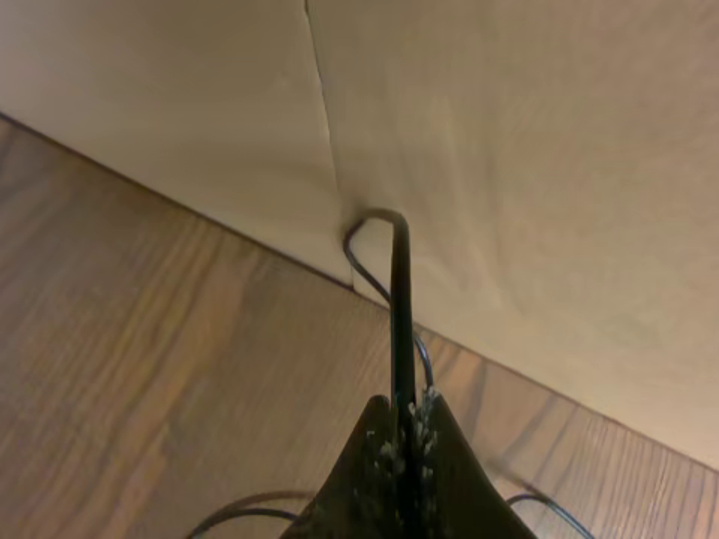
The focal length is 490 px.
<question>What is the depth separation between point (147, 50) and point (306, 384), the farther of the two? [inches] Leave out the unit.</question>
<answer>6.9</answer>
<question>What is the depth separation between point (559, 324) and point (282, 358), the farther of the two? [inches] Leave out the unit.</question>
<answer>5.7</answer>
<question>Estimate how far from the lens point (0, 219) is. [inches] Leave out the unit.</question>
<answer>17.5</answer>
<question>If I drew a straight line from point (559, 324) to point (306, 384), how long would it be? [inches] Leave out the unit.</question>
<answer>8.4</answer>
